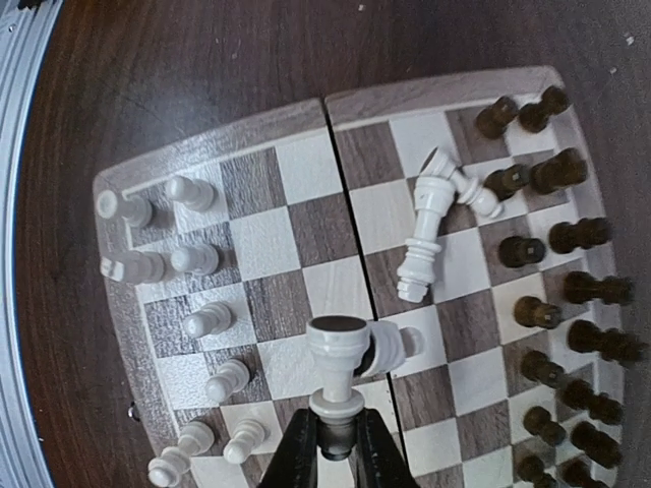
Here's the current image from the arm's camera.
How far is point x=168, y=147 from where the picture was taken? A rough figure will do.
approximately 0.17 meters
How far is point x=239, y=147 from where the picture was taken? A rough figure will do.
approximately 0.17 meters
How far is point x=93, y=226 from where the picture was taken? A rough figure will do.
approximately 0.20 meters
